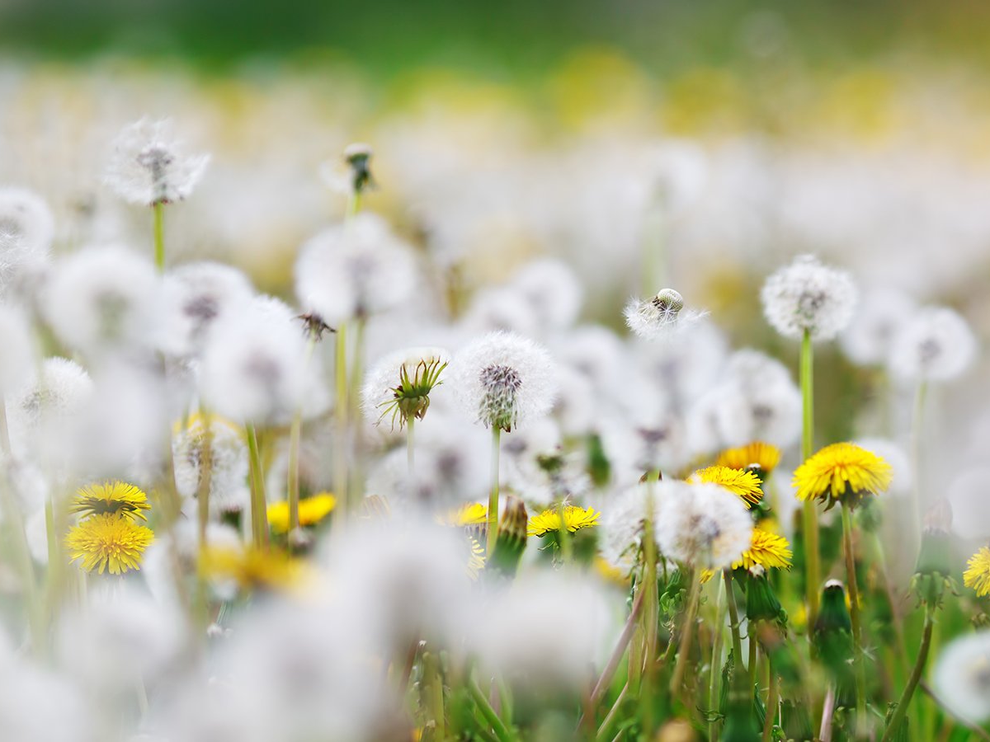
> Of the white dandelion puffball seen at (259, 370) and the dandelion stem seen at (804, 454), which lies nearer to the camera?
Looking at the white dandelion puffball seen at (259, 370) and the dandelion stem seen at (804, 454), the camera sits closer to the white dandelion puffball.
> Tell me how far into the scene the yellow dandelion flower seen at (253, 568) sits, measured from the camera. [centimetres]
The yellow dandelion flower seen at (253, 568) is at a depth of 53.4 centimeters.
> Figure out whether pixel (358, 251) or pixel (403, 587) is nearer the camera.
Comparing pixel (403, 587) with pixel (358, 251), the nearer to the camera is pixel (403, 587).
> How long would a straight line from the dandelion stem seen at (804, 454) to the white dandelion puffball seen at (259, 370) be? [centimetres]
The dandelion stem seen at (804, 454) and the white dandelion puffball seen at (259, 370) are 29.0 centimeters apart.
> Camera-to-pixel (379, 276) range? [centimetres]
The camera is separated from pixel (379, 276) by 65.7 centimeters.
